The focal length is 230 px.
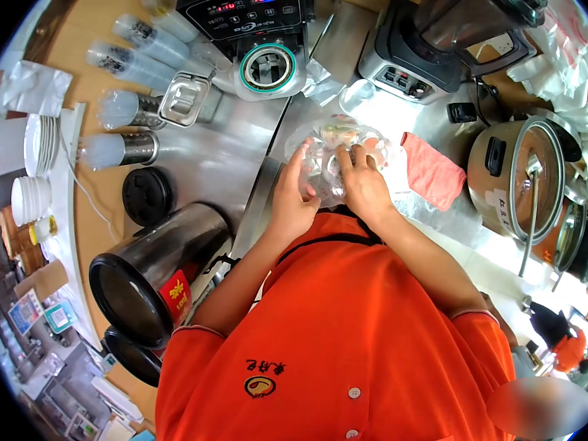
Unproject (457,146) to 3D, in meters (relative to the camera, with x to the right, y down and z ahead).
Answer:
(0.527, -0.238, 0.566)

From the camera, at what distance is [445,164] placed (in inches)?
22.81

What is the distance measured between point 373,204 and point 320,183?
0.153 metres

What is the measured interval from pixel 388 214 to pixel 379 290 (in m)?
0.137

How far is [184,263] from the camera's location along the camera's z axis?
1.506 ft

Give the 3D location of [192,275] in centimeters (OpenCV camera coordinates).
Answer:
(-23.7, 12.9, 47.9)

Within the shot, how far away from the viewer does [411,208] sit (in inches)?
25.49

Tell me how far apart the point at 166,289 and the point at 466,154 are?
88.9 centimetres

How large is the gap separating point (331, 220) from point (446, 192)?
0.425 meters

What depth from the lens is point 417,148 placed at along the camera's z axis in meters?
0.577

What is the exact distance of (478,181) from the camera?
49.6 centimetres

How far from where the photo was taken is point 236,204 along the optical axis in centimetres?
68.5

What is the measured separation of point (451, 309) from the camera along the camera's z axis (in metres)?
0.294

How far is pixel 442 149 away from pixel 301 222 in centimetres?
55.2

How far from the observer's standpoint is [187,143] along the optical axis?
77.9cm

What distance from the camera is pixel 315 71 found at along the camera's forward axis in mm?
532

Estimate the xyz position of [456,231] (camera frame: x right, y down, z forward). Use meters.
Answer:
(0.569, 0.042, 0.649)
